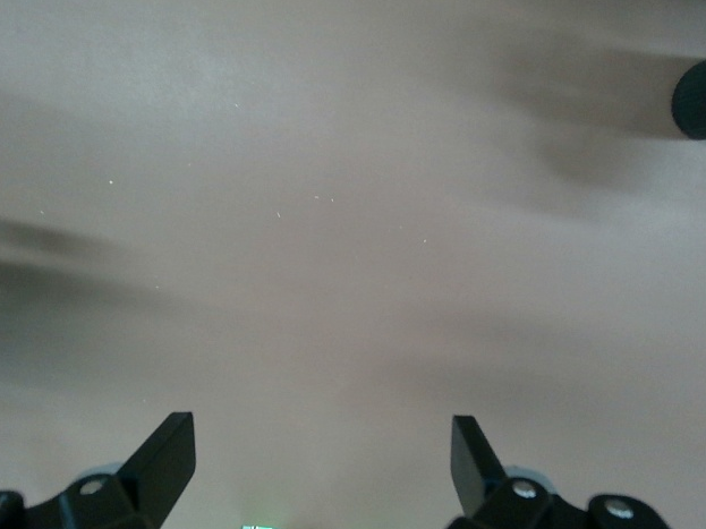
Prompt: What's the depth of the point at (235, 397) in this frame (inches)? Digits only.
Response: 24.4

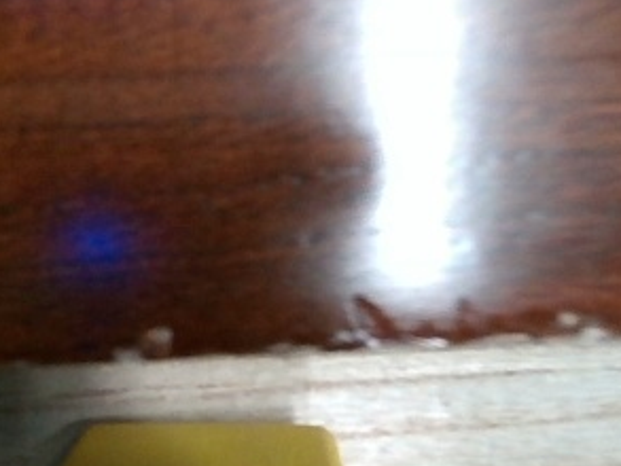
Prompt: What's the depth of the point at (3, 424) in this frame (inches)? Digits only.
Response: 6.3

